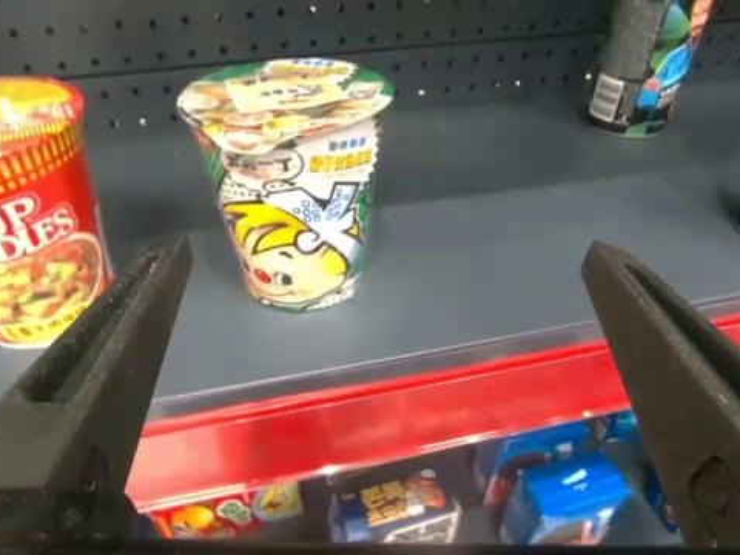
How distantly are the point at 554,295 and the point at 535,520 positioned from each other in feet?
1.030

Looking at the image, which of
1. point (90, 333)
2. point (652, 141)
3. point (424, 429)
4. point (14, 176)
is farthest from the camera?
point (652, 141)

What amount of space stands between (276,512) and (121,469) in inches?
21.13

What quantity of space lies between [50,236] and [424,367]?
0.175m

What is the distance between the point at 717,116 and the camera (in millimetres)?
474

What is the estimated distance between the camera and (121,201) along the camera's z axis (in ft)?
1.130

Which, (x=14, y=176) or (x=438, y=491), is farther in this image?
(x=438, y=491)

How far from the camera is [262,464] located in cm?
22.9

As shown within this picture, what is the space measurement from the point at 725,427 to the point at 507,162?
13.45 inches

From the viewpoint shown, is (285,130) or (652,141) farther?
(652,141)

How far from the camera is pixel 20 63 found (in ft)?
1.213

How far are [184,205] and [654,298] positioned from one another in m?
0.302

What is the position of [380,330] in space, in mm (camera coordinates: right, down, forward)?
(5, 26, 250)

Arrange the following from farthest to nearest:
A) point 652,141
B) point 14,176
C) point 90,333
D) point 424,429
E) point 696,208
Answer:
point 652,141 > point 696,208 > point 424,429 > point 14,176 > point 90,333

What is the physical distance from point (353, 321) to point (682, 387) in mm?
178

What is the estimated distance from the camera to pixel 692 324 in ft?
0.313

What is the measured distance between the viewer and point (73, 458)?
0.223 feet

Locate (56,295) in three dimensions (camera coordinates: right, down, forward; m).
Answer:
(-0.144, 0.008, 0.223)

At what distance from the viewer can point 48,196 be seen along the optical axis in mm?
197

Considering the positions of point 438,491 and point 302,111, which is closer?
point 302,111

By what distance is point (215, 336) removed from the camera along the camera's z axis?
244mm

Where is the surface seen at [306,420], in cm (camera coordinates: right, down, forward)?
(-2.9, 6.5, 22.5)

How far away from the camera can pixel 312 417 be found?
22.6cm
